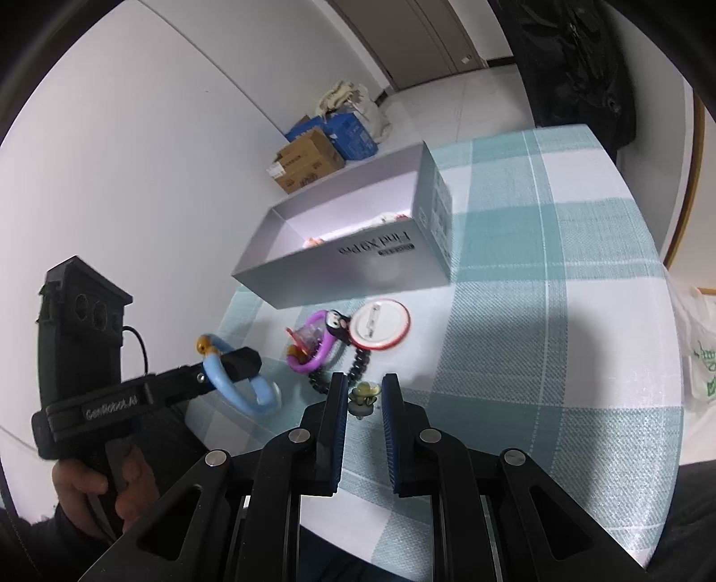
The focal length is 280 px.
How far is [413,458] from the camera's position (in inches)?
2.79

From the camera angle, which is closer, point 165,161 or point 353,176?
point 353,176

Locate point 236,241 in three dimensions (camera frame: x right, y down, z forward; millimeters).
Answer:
(-539, -289, 1038)

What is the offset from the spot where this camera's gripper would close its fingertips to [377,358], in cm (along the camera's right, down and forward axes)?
(0.7, -0.5, 5.3)

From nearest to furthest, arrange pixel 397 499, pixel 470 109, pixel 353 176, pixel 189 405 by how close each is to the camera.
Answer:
pixel 397 499 → pixel 353 176 → pixel 189 405 → pixel 470 109

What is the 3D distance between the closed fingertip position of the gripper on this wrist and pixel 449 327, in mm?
67

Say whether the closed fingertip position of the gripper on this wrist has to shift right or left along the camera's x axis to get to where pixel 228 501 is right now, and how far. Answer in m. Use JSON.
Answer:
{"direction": "left", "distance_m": 0.039}

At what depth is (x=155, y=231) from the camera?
2.469 ft

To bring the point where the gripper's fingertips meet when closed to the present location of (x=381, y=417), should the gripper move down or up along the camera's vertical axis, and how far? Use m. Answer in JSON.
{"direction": "down", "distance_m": 0.028}

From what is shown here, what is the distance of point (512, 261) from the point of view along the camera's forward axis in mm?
162

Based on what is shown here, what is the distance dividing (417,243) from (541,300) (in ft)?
0.267

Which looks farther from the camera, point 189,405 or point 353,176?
point 189,405

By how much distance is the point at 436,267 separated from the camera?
168 millimetres

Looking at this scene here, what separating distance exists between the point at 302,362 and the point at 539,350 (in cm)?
16.1

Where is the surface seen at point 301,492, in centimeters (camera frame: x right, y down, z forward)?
(-1.8, 5.2, 6.5)

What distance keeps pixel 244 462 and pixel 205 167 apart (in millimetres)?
1190

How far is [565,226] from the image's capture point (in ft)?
0.484

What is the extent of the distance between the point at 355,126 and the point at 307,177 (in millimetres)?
426

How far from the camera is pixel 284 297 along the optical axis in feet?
0.820

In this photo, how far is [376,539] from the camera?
0.114 meters

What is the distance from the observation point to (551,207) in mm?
161

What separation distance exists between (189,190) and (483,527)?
1.183 metres

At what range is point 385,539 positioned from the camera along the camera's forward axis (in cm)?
11.2

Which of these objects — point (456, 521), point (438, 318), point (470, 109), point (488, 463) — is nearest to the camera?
point (456, 521)

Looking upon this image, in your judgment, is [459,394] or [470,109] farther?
[470,109]

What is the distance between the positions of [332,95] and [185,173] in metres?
0.836

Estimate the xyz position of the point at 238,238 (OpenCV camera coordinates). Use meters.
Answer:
(-0.534, -0.301, 1.048)
